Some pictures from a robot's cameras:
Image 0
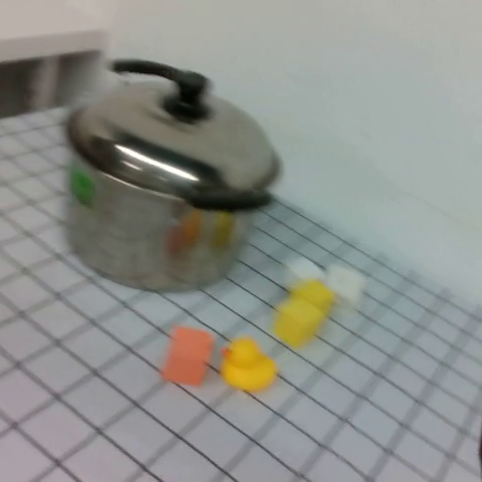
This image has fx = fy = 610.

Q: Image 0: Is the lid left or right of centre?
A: Left
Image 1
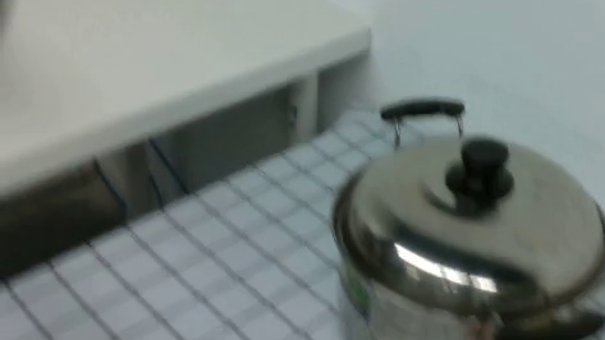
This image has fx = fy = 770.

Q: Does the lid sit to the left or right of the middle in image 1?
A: Right
